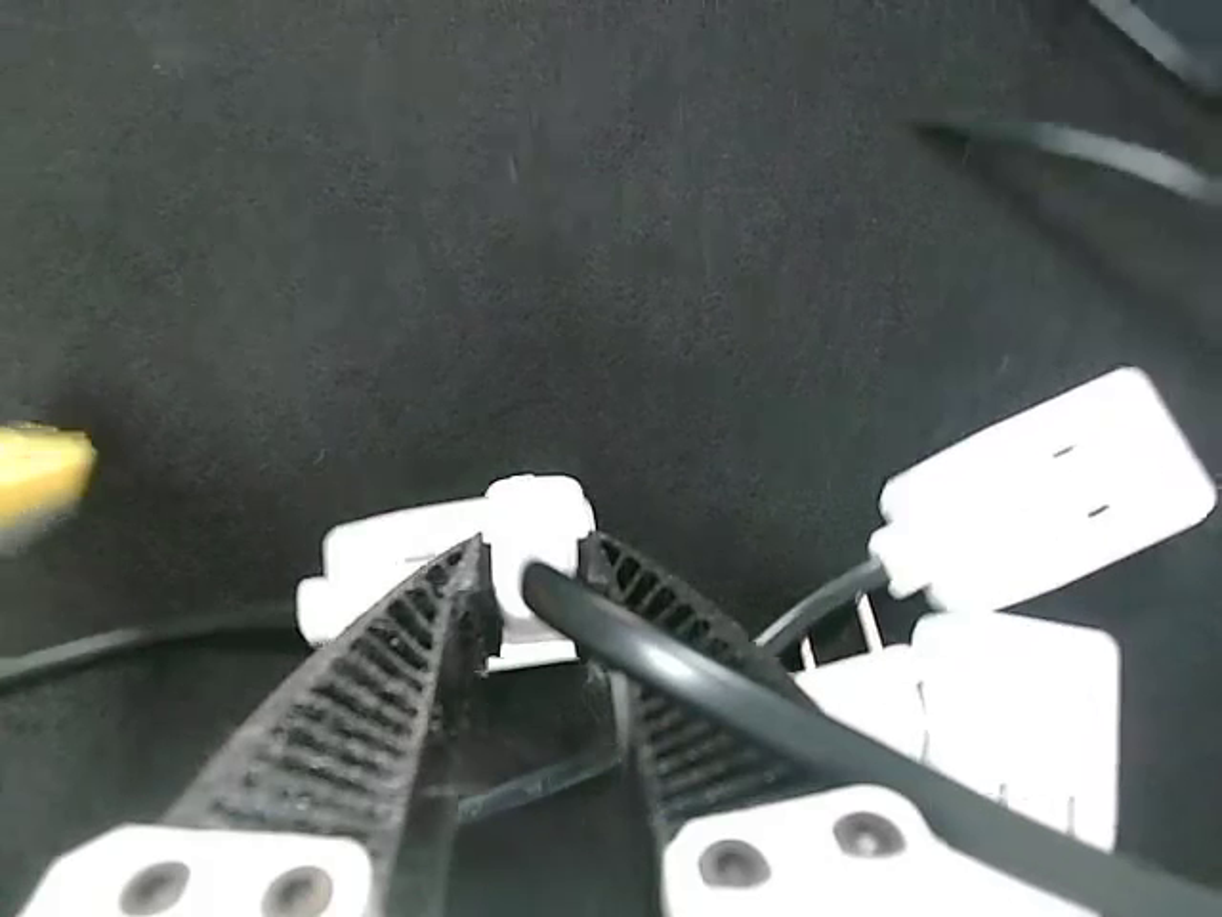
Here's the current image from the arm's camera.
The true length of the white plug at pixel (1079,482), not its pixel size, is 5.6 cm.
In reality, the white plug at pixel (1079,482) is 3.0 cm wide.
